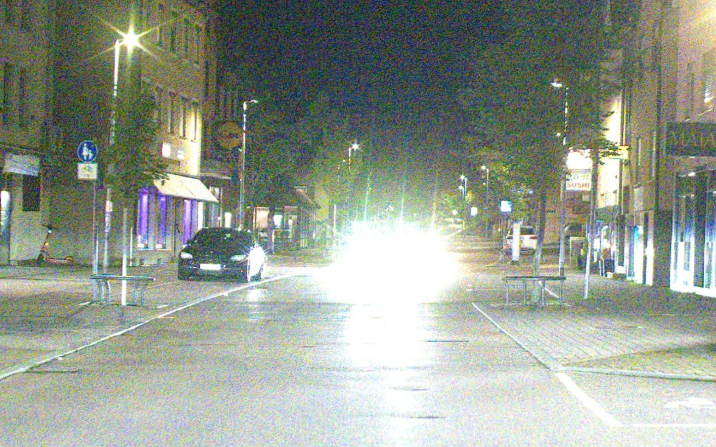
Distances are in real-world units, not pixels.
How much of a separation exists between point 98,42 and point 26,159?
6.70 metres

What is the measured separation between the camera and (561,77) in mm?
41248

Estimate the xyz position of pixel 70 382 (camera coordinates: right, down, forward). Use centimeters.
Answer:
(-295, 162, 2148)

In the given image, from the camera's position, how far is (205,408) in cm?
1828

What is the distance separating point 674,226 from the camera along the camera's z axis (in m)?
55.6

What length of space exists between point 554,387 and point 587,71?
811 inches

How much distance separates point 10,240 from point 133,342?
1324 inches

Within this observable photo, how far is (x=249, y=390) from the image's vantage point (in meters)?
20.5

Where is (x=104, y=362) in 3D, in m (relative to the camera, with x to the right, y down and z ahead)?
(-2.99, 1.63, 24.69)

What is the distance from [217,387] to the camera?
20545mm

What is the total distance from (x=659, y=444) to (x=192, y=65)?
5818 centimetres

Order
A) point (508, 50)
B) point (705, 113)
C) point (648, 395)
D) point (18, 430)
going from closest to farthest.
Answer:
point (18, 430) → point (648, 395) → point (508, 50) → point (705, 113)

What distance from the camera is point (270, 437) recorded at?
621 inches

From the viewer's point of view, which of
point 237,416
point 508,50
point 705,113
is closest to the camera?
point 237,416

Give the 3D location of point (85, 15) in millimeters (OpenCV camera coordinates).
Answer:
(-8756, -6632, 67423)

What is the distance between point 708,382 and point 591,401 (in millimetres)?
2299

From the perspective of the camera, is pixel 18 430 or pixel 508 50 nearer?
pixel 18 430

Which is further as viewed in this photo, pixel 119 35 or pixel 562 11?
pixel 119 35

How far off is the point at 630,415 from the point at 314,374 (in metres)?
5.56

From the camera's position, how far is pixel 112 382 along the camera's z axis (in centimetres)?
2153

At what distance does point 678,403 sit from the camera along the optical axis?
63.6 ft

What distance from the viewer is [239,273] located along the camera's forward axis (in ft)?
180

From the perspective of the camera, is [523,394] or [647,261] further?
[647,261]
